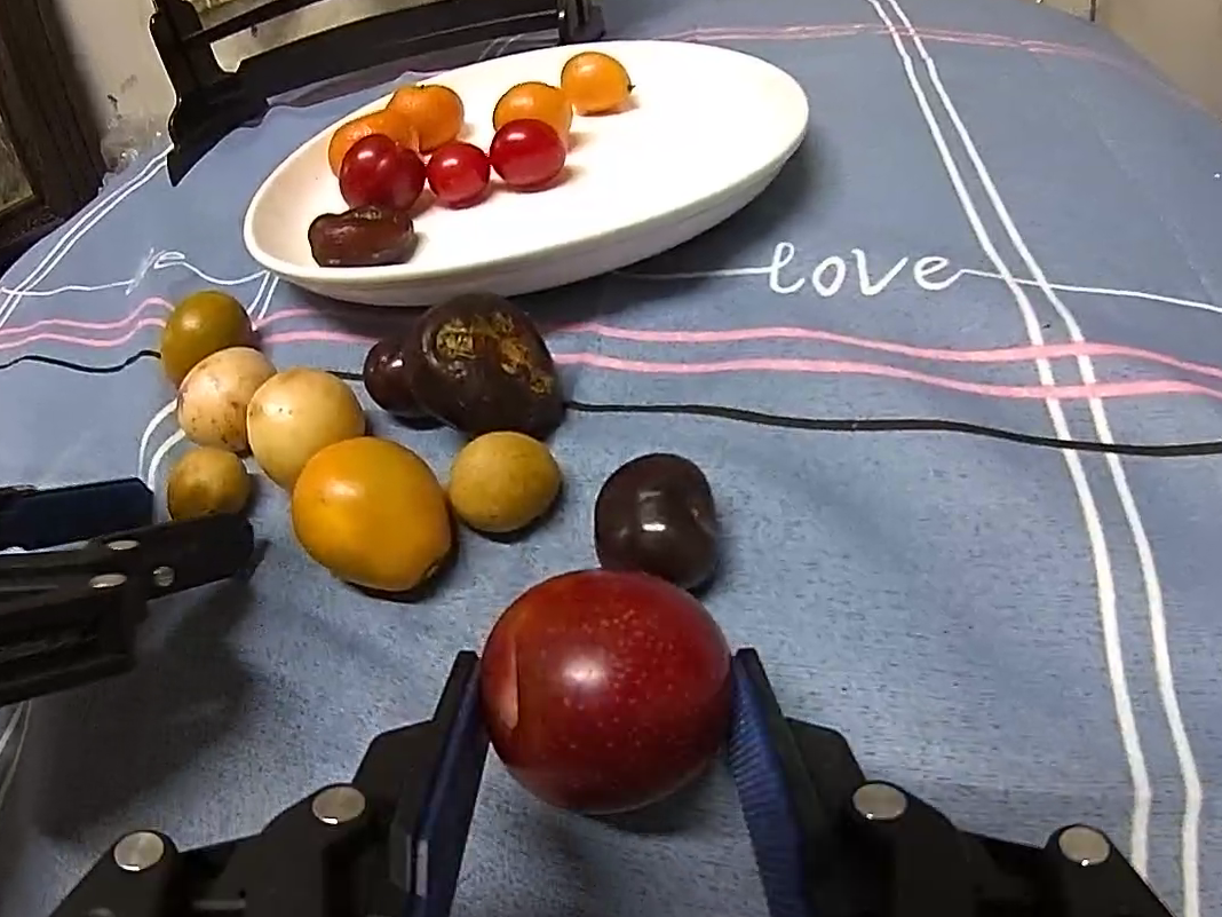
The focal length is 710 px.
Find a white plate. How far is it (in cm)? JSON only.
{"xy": [656, 171], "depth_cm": 28.4}
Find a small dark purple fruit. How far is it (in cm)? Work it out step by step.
Pixel: (656, 506)
Endpoints: (594, 522), (716, 522)
Size in the image = 716 - 594 = 122 px
Real size ~ 2.7 cm
Depth = focal length * real size / size in the image = 710 * 2.7 / 122 = 15.7 cm
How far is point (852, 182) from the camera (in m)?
0.258
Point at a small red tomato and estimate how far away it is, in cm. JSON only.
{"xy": [529, 150], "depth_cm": 27.3}
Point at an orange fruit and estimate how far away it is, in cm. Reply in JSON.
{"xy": [434, 109], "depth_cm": 32.4}
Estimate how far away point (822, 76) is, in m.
0.332
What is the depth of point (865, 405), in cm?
18.4
